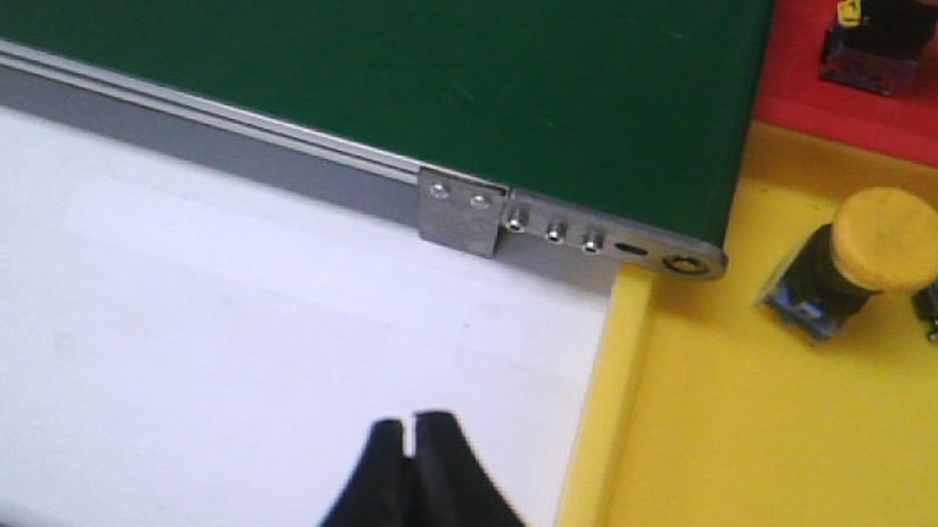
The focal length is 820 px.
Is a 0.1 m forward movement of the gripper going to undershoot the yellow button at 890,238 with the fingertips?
Yes.
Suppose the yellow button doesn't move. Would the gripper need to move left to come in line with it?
No.
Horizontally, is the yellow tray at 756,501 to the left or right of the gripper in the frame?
Right.
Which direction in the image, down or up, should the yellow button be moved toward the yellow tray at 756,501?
Down.
